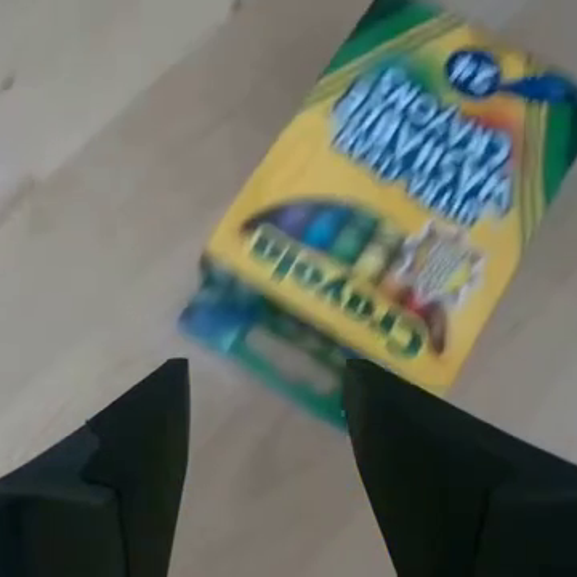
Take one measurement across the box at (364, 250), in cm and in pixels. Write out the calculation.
Actual span ≈ 12.2 cm
Edges: (283, 393), (488, 34)
Span in the image = √((488 − 283)² + (393 − 34)²) = 413 px
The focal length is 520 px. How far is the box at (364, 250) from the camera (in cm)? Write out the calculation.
Depth = focal length × actual span ÷ span in the image = 520 × 12.2 ÷ 413 = 15.4 cm
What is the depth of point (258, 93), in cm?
17.8
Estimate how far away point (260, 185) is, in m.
0.144
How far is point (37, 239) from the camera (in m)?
0.169
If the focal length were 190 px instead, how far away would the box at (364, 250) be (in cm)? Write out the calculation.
Depth = focal length × actual span ÷ span in the image = 190 × 12.2 ÷ 413 = 5.6 cm
